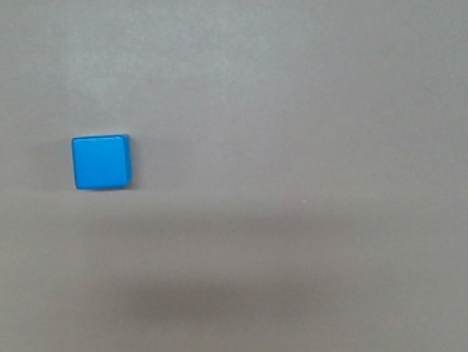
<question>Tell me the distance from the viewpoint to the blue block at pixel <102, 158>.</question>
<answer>around 49.3 centimetres</answer>
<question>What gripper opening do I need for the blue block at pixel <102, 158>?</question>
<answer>around 5.4 centimetres</answer>
